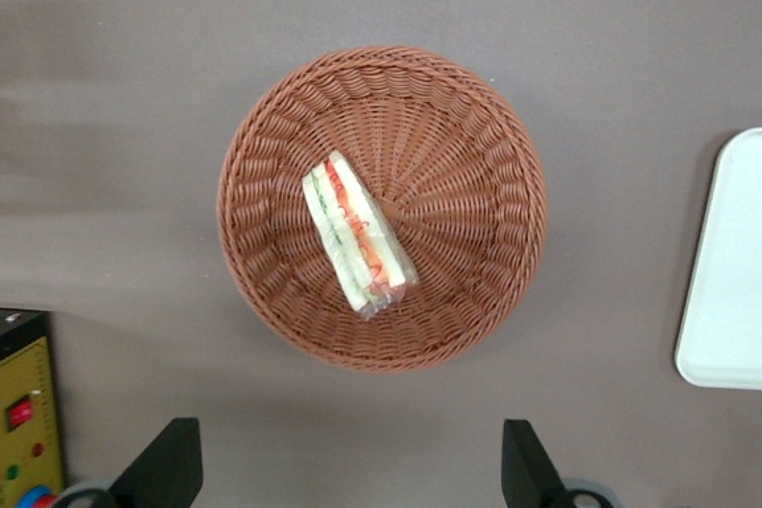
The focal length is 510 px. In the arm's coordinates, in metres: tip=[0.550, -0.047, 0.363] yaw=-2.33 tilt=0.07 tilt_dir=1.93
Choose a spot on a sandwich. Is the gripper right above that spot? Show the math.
Sandwich: at (359, 232)
Spot straight below the gripper: (385, 258)
Gap right in the image ≈ -0.022 m
Gap up in the image ≈ 0.018 m
Image right, in the arm's axes = (cos(yaw), sin(yaw)) = (cos(-2.33), sin(-2.33)) = (-0.688, -0.725)
Image up, in the arm's axes = (-sin(yaw), cos(yaw)) = (0.725, -0.688)
Move = gap right × image right + gap up × image up = -0.022 × (-0.688, -0.725) + 0.018 × (0.725, -0.688) = (0.028, 0.004) m
Goal = tip + move = (0.550, -0.047) + (0.028, 0.004) = (0.578, -0.043) m
Distance to move = √(0.028² + 0.004²) = 0.028 m
Lined up (within 0.02 m)? 0.028 ≥ 0.02, so no
